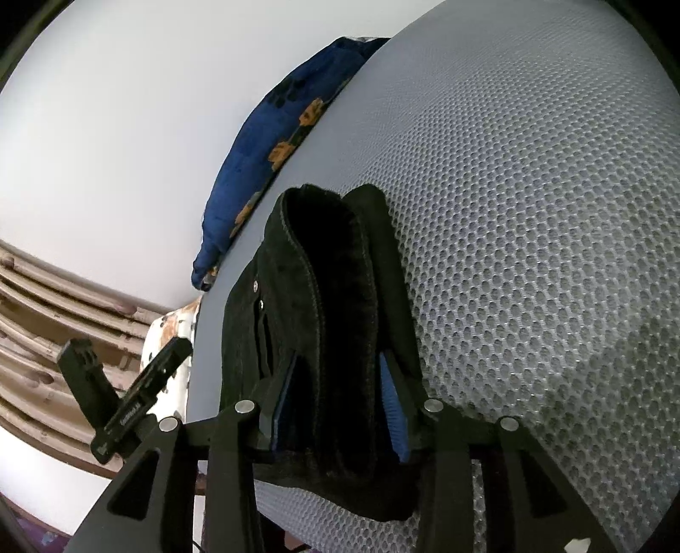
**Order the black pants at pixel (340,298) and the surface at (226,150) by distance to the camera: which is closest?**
black pants at pixel (340,298)

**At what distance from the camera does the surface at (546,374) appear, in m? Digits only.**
0.07

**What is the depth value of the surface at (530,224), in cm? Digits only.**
9

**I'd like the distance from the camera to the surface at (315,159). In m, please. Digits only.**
0.34

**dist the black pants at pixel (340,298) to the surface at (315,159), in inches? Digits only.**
11

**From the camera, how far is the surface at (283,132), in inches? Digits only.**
16

